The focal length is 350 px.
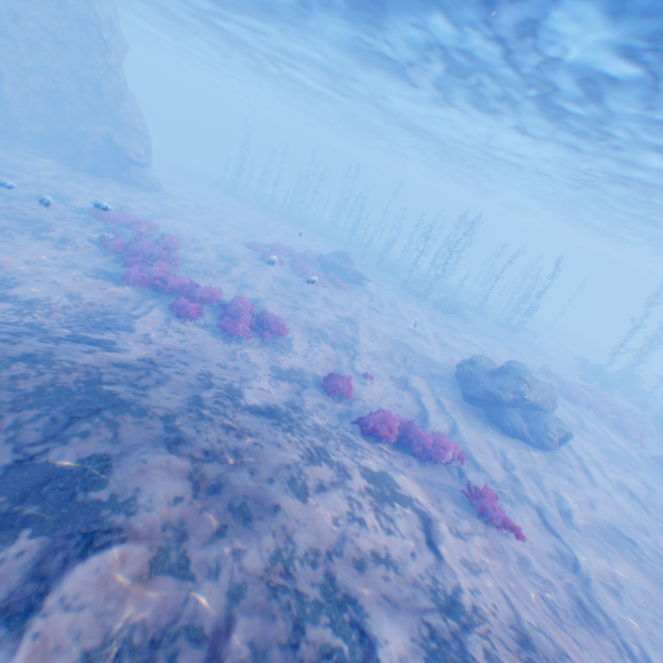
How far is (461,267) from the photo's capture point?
78626 mm

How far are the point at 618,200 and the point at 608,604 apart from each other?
2895 centimetres

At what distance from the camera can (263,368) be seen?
11.0 m

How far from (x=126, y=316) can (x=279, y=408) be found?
19.8 ft

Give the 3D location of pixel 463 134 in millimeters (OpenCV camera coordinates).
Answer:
(10098, -15096, 26474)

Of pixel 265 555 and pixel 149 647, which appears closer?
pixel 149 647

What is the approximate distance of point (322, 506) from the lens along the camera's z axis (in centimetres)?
546

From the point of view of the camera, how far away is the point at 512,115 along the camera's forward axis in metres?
19.0

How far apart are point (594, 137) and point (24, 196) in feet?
91.3

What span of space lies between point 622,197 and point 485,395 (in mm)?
21788

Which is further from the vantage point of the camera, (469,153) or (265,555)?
(469,153)

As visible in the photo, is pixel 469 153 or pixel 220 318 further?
pixel 469 153

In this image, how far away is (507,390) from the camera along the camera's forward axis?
14.2 m

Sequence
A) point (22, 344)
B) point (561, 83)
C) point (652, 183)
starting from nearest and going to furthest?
point (22, 344), point (561, 83), point (652, 183)

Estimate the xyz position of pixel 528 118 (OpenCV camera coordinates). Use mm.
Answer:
(10496, -11381, 18461)

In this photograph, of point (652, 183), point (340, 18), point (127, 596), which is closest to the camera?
point (127, 596)

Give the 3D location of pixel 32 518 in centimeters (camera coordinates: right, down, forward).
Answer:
(-301, 188, 348)

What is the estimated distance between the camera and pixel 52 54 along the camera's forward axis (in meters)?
22.6

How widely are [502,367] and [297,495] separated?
12.8m

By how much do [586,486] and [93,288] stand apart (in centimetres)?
1851

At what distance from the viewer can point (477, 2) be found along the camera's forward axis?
11.3 metres

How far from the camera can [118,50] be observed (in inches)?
986

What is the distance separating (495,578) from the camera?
615 cm
